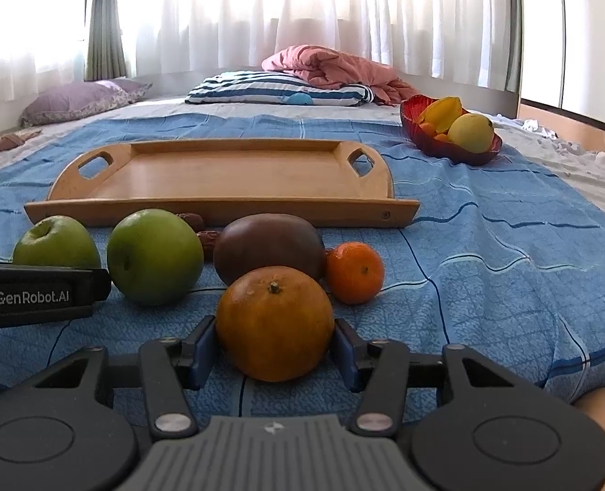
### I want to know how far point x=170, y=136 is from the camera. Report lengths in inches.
22.1 in

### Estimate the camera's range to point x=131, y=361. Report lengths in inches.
3.5 in

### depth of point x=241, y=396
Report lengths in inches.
5.5 in

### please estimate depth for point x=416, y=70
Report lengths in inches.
62.4 in

